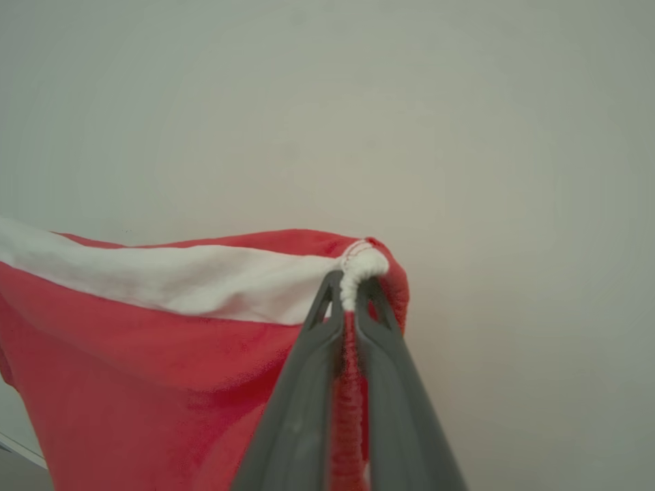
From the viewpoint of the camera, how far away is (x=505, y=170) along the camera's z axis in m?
0.201

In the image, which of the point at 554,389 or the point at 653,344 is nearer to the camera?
the point at 653,344

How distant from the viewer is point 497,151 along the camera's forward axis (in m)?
0.201

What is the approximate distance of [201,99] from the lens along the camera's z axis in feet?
1.105

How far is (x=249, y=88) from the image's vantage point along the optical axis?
1.025 feet

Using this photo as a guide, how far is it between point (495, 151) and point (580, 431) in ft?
0.688

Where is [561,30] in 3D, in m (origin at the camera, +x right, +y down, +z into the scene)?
(0.127, -0.118, 0.173)

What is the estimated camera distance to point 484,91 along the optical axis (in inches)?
7.92

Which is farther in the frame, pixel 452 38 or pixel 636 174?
pixel 452 38

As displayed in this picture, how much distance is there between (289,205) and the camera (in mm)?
316

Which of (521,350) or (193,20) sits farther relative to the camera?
(193,20)

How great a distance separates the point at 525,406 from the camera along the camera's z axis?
227 mm

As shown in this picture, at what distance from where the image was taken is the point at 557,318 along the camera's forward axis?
20.4 cm

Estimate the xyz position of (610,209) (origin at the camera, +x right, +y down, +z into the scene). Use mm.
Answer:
(166, -22, 178)

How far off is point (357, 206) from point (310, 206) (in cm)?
5.2

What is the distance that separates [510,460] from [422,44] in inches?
12.75

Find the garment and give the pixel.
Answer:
[129, 354]

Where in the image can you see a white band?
(165,279)

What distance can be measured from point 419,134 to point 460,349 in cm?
16.3
